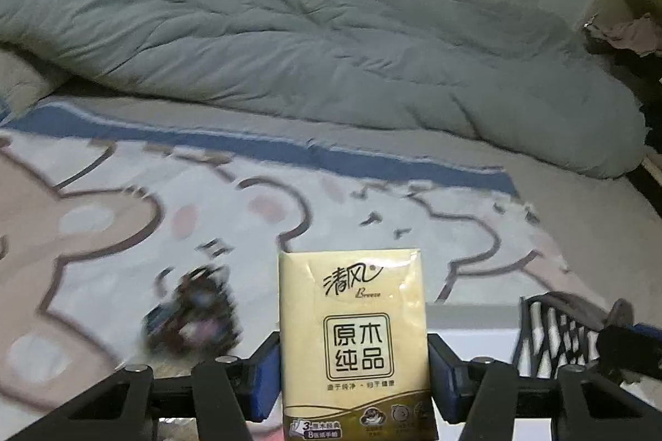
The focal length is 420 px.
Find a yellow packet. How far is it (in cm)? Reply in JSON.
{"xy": [352, 310], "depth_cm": 13.1}
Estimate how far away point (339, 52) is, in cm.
72.4
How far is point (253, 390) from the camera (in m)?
0.100
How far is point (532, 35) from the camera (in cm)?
103.6
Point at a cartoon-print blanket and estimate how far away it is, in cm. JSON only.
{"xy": [47, 245], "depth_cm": 34.8}
